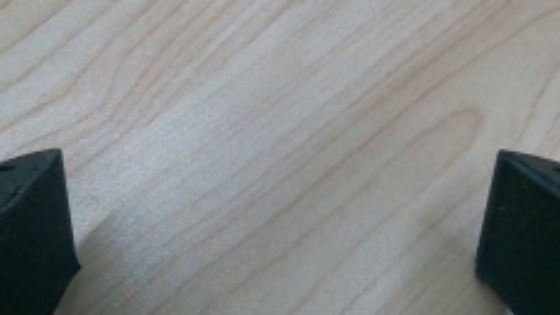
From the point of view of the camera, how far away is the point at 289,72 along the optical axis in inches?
4.92

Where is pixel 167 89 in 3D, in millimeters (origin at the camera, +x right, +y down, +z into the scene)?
(-26, -15, 121)

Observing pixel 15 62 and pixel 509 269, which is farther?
pixel 15 62

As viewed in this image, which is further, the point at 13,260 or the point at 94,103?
the point at 94,103

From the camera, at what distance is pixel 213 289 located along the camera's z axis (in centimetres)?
10.0

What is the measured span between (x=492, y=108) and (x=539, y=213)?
4.4cm

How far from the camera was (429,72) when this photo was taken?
0.419 ft

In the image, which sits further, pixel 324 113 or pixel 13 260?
pixel 324 113

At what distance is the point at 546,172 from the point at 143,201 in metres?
0.074

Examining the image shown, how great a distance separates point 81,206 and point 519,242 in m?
0.082

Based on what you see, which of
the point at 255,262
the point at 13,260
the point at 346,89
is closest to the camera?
the point at 13,260

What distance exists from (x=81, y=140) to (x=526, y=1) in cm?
11.3

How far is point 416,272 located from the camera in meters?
0.105

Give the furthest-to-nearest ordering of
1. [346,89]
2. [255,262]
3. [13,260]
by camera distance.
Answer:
[346,89]
[255,262]
[13,260]

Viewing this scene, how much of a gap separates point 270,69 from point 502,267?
0.213 feet

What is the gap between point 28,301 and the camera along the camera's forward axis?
0.076m

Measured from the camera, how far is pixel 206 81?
0.401 feet

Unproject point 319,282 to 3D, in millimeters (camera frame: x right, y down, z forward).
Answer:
(7, 24, 103)

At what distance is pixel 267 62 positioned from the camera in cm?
12.6

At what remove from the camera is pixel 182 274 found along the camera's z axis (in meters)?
0.101

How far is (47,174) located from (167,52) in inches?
2.00

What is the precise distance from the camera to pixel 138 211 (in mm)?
107

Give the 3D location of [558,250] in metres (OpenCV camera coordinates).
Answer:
(0.042, 0.014, 0.081)
